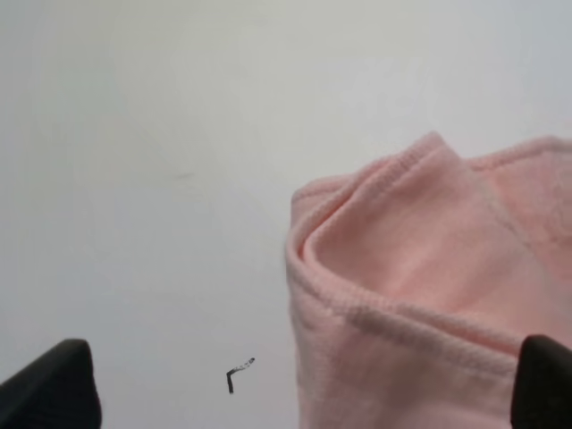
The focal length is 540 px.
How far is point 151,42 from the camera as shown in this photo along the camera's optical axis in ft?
0.880

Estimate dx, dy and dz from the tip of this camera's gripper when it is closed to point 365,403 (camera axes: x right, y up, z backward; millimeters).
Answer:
(24, -34, -66)

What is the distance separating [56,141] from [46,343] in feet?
0.317

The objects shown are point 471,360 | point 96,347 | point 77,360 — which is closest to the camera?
point 77,360

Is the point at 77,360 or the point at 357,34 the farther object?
the point at 357,34

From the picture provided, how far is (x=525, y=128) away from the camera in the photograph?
7.85 inches

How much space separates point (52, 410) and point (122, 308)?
12.4cm

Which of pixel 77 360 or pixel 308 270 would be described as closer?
pixel 77 360

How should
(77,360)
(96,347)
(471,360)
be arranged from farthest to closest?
(96,347), (471,360), (77,360)

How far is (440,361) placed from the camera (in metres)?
0.180

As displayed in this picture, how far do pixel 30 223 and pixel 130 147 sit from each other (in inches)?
2.33

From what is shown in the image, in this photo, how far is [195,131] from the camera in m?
0.244

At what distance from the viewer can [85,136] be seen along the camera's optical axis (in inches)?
10.33

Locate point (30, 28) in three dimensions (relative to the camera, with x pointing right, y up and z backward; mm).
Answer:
(-139, 102, -297)

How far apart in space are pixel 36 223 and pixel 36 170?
2.8 cm

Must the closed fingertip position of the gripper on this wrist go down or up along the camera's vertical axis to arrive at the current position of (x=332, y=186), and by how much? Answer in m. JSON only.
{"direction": "up", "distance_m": 0.042}

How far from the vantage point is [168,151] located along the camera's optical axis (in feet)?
0.803

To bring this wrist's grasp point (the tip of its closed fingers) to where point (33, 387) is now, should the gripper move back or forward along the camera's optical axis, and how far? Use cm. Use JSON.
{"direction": "back", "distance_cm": 2.2}

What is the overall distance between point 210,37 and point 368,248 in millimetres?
129

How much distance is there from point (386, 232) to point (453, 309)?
37mm

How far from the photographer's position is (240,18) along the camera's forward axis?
0.256 meters

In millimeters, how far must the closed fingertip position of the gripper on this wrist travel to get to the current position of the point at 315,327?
77

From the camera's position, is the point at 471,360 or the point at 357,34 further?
the point at 357,34

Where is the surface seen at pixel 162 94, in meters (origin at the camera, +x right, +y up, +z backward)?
(-0.059, 0.057, -0.256)

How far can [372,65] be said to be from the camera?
0.746 feet

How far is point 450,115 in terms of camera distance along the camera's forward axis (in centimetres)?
21.0

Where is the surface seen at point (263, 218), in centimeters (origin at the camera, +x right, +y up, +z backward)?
(-1.0, -0.1, -22.0)
